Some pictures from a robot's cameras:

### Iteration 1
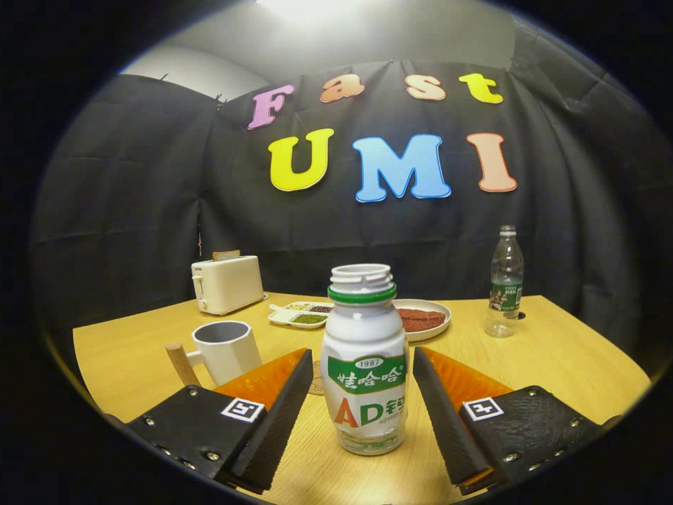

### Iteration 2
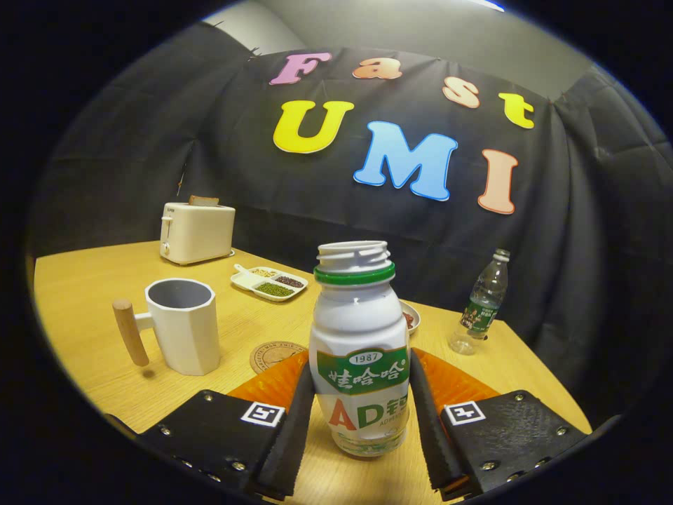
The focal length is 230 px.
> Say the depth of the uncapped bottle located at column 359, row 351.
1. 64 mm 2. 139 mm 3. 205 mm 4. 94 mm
4
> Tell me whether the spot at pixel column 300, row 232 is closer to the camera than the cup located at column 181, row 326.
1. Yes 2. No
2
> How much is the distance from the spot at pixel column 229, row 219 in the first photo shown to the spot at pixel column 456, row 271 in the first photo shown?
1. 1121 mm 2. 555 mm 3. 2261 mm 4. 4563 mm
1
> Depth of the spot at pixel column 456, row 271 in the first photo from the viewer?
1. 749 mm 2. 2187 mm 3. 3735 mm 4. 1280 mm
1
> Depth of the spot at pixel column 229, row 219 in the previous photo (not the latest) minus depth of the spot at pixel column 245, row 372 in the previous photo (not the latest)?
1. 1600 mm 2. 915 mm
2
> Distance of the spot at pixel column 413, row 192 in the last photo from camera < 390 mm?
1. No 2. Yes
1
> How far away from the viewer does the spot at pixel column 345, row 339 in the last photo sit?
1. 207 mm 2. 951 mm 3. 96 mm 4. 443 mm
3
